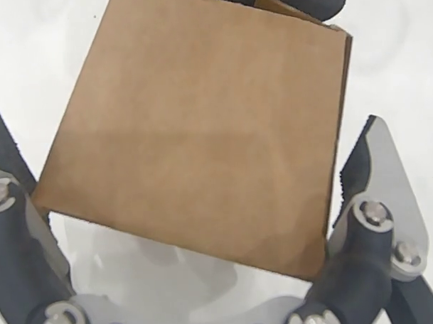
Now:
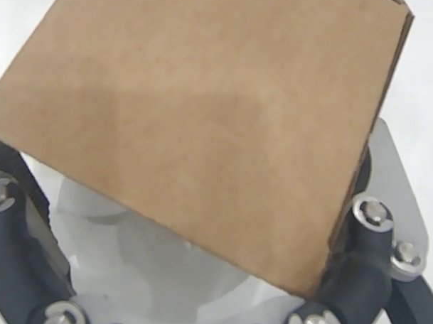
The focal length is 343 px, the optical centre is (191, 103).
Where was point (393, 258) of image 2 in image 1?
on the gripper
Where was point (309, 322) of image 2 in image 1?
on the gripper
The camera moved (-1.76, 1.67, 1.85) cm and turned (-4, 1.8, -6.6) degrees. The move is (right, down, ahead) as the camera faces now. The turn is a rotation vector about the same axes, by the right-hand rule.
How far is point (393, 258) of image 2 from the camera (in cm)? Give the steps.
Match in image 1: it moves with the camera, so can't triangulate
Estimated depth ~ 7.5 cm
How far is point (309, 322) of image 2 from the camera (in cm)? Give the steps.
Match in image 1: it moves with the camera, so can't triangulate
Estimated depth ~ 5.7 cm
